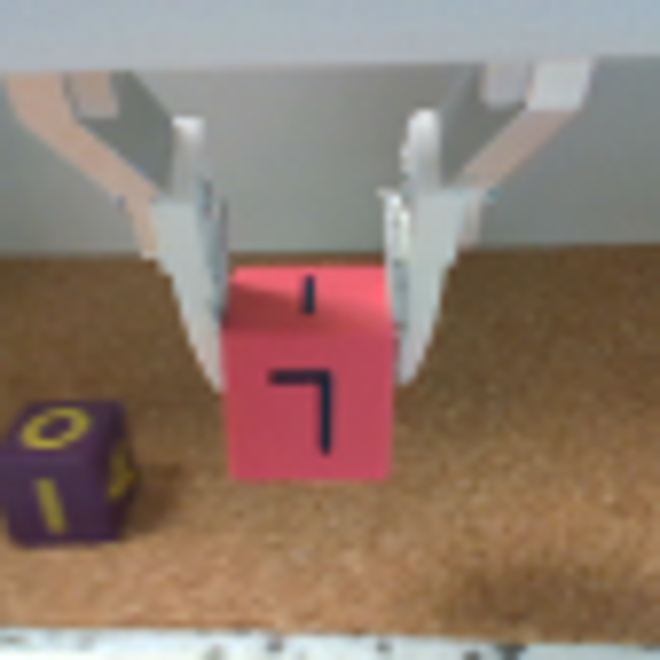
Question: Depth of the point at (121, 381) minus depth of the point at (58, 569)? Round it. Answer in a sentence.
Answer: The point at (121, 381) is farther by 10 cm.

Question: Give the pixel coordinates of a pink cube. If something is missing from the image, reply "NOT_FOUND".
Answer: (318, 404)

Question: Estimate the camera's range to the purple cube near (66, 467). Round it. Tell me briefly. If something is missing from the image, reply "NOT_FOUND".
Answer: 25 cm from the camera.

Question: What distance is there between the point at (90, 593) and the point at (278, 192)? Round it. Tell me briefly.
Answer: Close to 28 cm.

